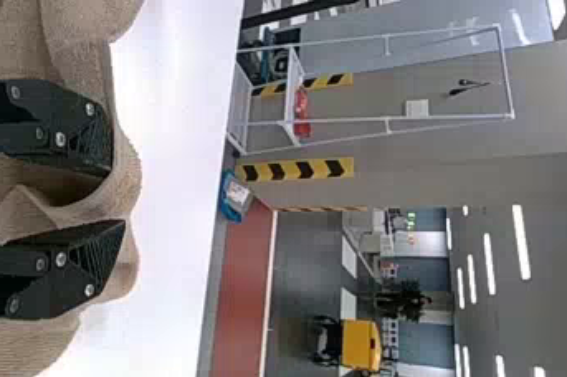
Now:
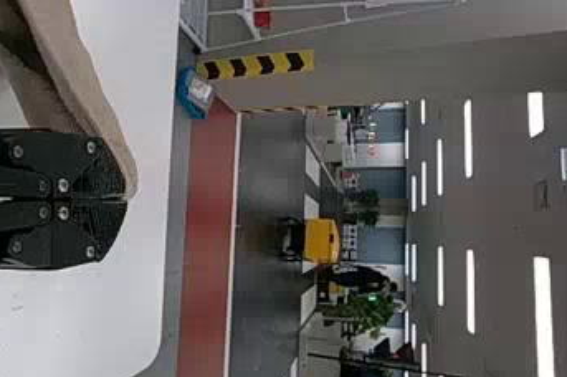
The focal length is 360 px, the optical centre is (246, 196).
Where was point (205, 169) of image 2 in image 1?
[239, 271]
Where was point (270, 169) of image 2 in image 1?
[305, 264]
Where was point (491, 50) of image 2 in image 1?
[548, 164]
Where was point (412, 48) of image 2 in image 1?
[459, 161]
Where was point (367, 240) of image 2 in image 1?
[410, 337]
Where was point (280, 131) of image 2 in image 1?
[316, 224]
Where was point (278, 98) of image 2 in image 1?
[316, 200]
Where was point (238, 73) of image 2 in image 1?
[277, 177]
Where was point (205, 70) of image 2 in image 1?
[244, 172]
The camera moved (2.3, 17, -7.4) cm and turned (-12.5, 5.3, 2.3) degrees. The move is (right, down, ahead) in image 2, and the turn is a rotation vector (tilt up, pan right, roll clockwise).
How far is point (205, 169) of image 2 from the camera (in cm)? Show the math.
In image 1: (239, 271)
Lens distortion: small
Without the rotation = (239, 271) rotated by (12.5, -5.3, -2.3) degrees = (207, 192)
Parallax in y = 192 - 169 = 23 px
Pixels from centre = 192 - 196 = -4 px
Depth = (focal length * move down - pixels from centre * move ahead) / parallax = (360 * 17 - (-4) * (-7.4)) / 23 = (6120 - 29.6) / 23 = 6090.4 / 23 = 264.8 cm
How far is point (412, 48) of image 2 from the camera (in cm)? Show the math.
In image 1: (459, 161)
Lens distortion: small
Without the rotation = (459, 161) rotated by (12.5, -5.3, -2.3) degrees = (422, 74)
Parallax in y = 74 - 48 = 26 px
Pixels from centre = 74 - 196 = -122 px
Depth = (focal length * move down - pixels from centre * move ahead) / parallax = (360 * 17 - (-122) * (-7.4)) / 26 = (6120 - 902.8) / 26 = 5217.2 / 26 = 200.7 cm
